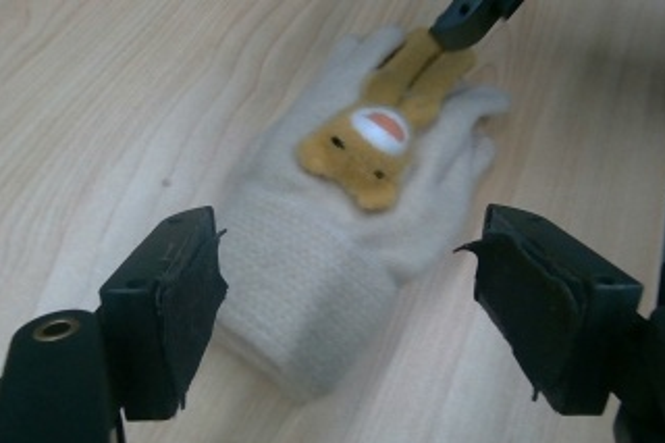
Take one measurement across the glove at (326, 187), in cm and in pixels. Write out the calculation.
Real span ~ 8.3 cm
Edges: (264, 136), (424, 268)
Span in the image = sqrt((424 - 264)**2 + (268 - 136)**2) = 207 px
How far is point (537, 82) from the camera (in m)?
0.27
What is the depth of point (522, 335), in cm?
9.0
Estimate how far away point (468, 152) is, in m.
0.21
